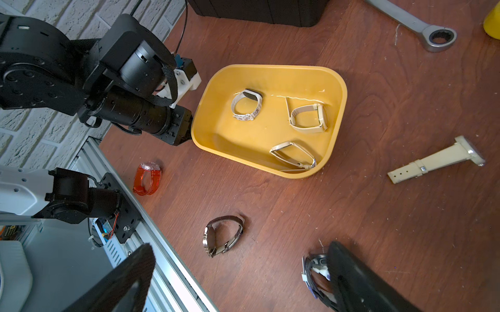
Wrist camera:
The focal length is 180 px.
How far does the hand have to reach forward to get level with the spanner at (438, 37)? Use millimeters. Roughly 250 millimeters ahead of the tips.
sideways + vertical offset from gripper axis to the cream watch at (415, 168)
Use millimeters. Go 218 millimeters right and 27 millimeters down.
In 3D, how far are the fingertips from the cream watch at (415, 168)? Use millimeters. 255 millimeters.
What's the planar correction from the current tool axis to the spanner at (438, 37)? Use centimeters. Move the gripper 29.4 centimeters right and 11.7 centimeters up.
